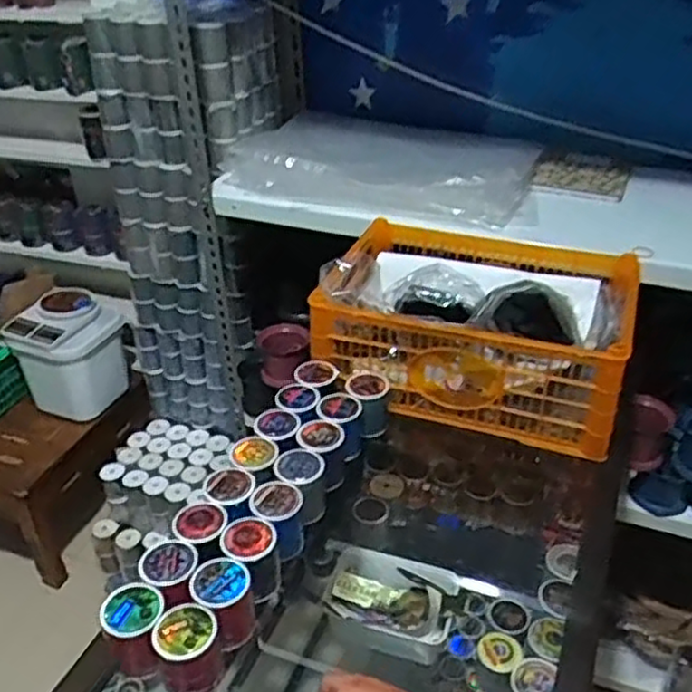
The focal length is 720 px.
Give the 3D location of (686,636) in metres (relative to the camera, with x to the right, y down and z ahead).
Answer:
(0.718, 0.613, 1.527)

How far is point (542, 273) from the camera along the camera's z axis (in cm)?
105.6

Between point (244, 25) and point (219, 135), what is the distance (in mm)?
196

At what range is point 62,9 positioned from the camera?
1.572 meters

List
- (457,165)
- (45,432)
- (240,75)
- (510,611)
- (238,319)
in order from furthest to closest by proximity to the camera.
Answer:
(45,432), (238,319), (240,75), (457,165), (510,611)

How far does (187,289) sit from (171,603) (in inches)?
37.81

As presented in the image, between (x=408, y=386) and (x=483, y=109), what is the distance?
675mm

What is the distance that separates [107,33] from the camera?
130.4cm

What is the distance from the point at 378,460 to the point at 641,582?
899 mm

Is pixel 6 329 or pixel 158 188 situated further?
pixel 6 329

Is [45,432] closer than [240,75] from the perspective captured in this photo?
No

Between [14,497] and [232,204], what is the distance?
35.01 inches

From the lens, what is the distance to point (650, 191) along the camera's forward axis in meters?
1.291

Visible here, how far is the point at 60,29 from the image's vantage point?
1.558 m

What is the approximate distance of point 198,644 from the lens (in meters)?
0.617

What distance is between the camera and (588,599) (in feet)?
4.764

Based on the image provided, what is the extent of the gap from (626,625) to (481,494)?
26.56 inches

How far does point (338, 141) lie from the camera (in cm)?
129.3

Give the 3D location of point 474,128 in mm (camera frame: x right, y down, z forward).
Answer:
(260, -442, 1468)

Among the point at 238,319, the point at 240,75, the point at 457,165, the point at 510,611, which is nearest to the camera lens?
the point at 510,611

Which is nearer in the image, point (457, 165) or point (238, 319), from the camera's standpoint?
point (457, 165)

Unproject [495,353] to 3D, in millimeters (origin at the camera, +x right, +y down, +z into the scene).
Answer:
(189, 10, 911)

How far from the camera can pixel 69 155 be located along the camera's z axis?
1706mm
